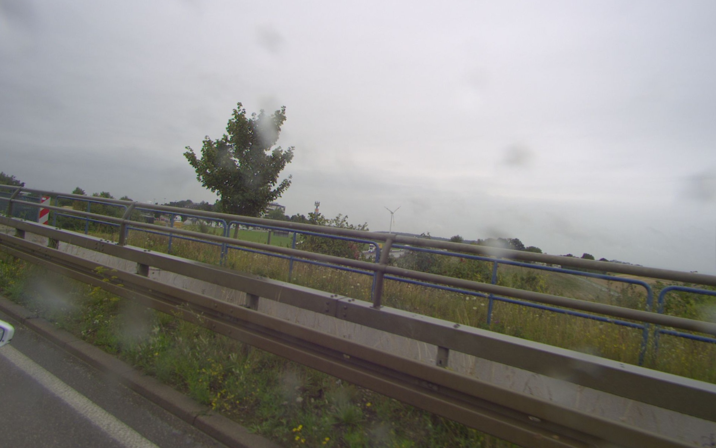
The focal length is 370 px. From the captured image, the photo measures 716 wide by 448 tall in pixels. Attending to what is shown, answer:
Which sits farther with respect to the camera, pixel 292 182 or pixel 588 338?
pixel 292 182

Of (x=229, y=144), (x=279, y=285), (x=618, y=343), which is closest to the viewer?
(x=618, y=343)

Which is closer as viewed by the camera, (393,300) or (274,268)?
(393,300)

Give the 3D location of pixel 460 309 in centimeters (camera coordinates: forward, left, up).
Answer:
(634, -174, -125)

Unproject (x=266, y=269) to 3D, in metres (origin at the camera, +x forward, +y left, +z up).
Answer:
(8.30, 2.09, -0.77)

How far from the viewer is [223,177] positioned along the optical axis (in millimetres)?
16145

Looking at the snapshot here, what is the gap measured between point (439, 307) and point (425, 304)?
314 mm

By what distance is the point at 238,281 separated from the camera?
317 inches

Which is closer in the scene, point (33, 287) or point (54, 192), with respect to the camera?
point (33, 287)

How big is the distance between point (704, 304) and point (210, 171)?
14.9 metres

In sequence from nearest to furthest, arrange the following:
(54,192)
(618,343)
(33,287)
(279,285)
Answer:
(618,343) → (279,285) → (33,287) → (54,192)

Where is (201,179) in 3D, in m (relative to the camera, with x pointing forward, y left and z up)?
(14.79, 6.34, 2.11)

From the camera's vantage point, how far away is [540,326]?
19.3 feet

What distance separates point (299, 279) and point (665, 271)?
6424 millimetres

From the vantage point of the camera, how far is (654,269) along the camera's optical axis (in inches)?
87.3

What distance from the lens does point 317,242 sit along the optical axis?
12.0 meters

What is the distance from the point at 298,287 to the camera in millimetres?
7641

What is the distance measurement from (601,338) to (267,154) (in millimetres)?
14605

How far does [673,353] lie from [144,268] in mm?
7107

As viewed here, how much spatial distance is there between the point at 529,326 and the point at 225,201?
489 inches

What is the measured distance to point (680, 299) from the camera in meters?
8.49

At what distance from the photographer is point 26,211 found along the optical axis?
12.3 m

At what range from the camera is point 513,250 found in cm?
261
